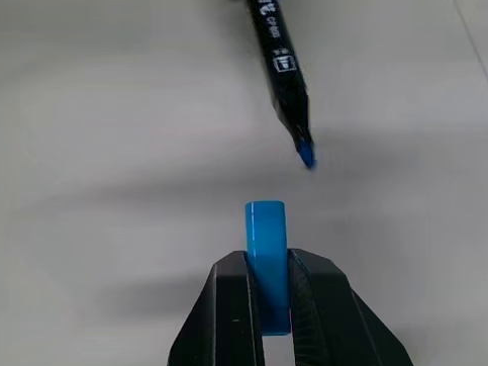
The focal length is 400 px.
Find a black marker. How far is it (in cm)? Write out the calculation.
Position in the image: (289, 94)
Opposite edges: (269, 85), (302, 77)
Apparent size = sqrt((302 - 269)^2 + (85 - 77)^2) = 34 px
Actual size: about 1.6 cm
Depth = focal length * actual size / apparent size = 400 * 1.6 / 34 = 18.8 cm
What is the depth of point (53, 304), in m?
0.148
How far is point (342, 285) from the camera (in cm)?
7.5
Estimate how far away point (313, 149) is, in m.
0.192
